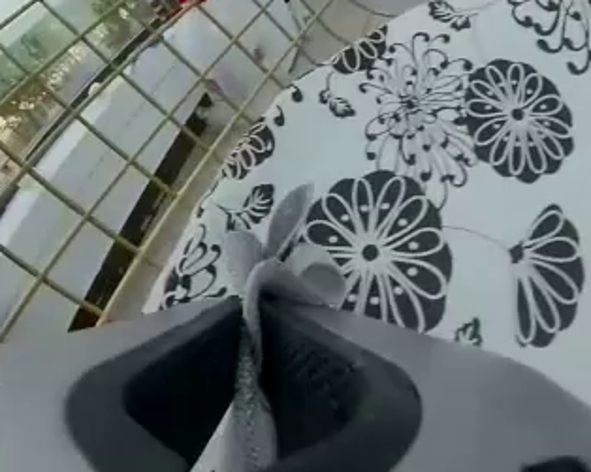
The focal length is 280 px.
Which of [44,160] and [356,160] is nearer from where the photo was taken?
[356,160]

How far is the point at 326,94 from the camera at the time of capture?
189 millimetres

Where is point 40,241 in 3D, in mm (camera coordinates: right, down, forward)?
(-715, 59, 639)

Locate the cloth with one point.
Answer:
(247, 416)

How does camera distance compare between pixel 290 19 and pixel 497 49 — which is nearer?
pixel 497 49

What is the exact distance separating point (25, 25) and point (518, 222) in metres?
1.459

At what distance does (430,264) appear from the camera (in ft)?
0.469

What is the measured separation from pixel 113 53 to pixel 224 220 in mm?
1409

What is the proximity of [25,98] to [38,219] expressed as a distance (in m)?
0.594

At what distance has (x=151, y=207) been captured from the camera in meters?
0.991

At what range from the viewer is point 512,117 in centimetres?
14.6

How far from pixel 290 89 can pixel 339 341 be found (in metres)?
0.173

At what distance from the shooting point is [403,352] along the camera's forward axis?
84 mm

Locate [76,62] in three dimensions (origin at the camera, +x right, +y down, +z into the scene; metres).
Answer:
(-0.944, -0.701, 0.848)

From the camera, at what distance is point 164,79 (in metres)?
0.896

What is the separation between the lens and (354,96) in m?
0.187

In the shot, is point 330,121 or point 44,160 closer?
point 330,121

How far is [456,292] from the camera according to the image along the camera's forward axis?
13.3cm
